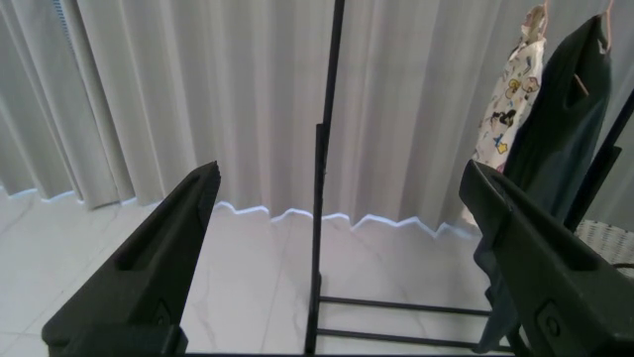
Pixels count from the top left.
1. Need to know if the point at <291, 92> is further from the camera than the point at <578, 148>. Reply YES or NO.
YES
2. Distance from the point at <254, 317> to the point at <291, 92>? No need to be exact.
around 0.9 meters
3. Say the depth of the point at <184, 139>. No need to be exact.
around 1.5 meters
4. How far does the point at <60, 105> lie from the point of view of this shot? No need to be exact.
around 1.4 meters
5. I wonder if the point at <66, 227> is further away from the camera than the point at <254, 317>. Reply YES or NO.
YES
6. How far is the point at <60, 105> located from the point at <66, 227>? No need to be exact.
around 0.6 meters
7. At what distance from the camera does the point at <462, 134> appear? No need to be exact.
around 1.4 meters
